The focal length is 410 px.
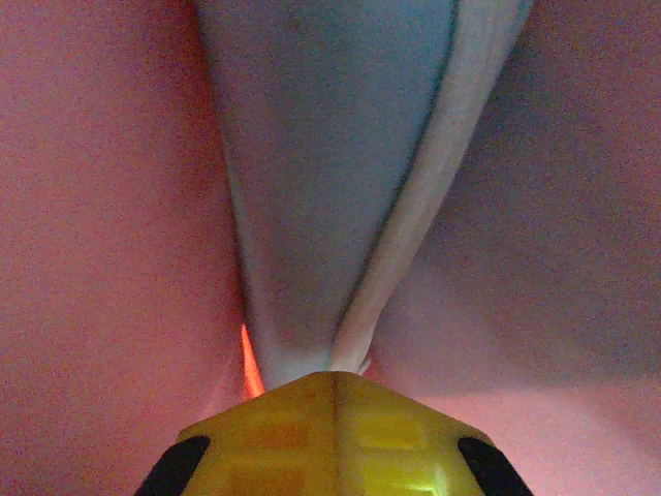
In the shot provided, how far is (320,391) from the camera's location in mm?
80

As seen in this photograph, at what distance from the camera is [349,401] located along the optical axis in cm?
7.6

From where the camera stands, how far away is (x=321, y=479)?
0.177 ft

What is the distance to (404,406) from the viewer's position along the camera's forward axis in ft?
0.242

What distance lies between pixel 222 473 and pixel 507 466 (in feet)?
0.132

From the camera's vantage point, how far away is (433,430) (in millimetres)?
66

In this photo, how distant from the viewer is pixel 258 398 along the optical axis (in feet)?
0.253

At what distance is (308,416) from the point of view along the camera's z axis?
7.1 centimetres

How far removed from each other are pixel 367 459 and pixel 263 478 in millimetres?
16

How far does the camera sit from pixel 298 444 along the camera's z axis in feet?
0.227

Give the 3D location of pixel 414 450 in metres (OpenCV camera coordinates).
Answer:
(0.013, 0.031, 0.062)

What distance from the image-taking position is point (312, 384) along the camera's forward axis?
0.273 ft

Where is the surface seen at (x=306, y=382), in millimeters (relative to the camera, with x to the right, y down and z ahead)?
(-4, 28, 84)

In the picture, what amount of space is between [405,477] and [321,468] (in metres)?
0.013

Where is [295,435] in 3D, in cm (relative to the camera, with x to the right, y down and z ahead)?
(-0.6, 3.3, 7.1)

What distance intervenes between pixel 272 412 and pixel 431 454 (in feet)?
0.092
